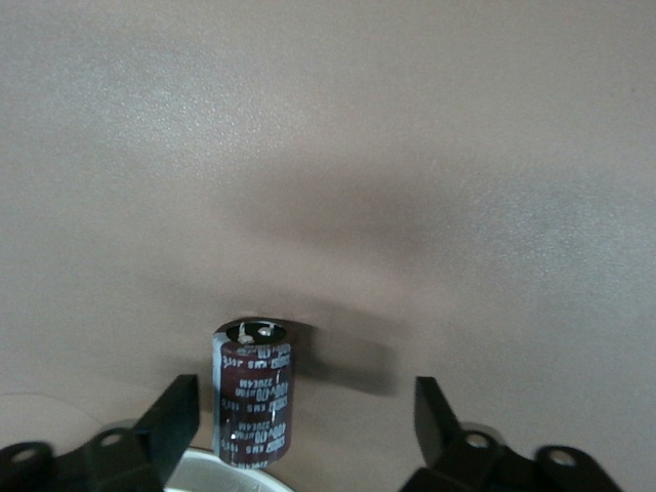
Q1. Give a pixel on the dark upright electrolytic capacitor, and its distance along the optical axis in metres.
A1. <254, 394>, 0.133 meters

